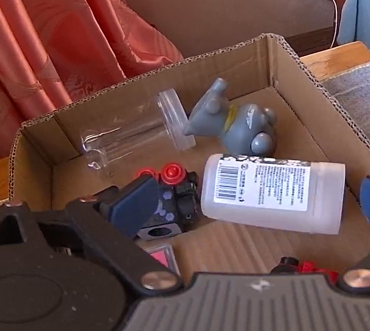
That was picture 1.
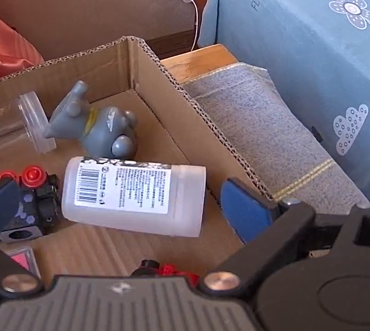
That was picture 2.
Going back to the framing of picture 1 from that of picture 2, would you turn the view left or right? left
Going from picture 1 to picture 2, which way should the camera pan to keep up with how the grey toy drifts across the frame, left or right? left
